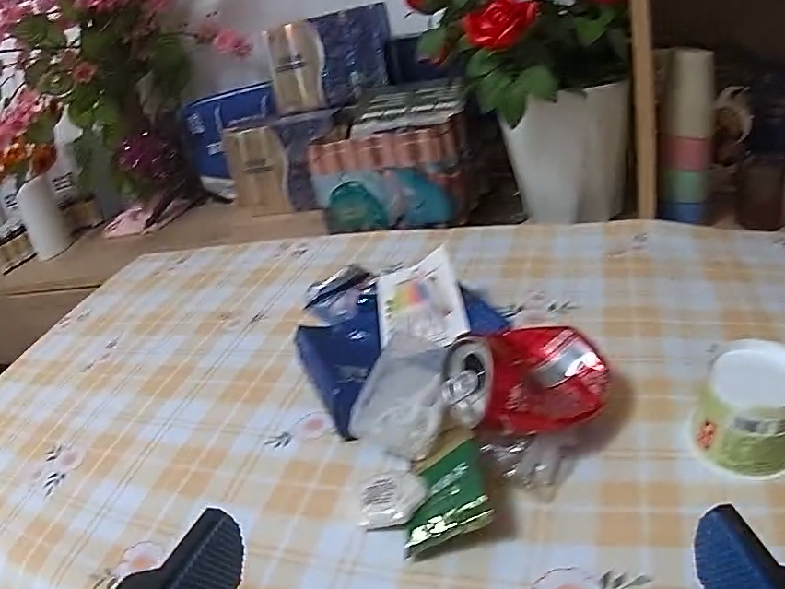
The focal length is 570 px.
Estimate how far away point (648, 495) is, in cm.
32.0
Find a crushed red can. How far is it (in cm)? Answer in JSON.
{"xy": [523, 379], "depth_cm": 32.3}
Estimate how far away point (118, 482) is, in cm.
37.6
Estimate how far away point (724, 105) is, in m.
0.707
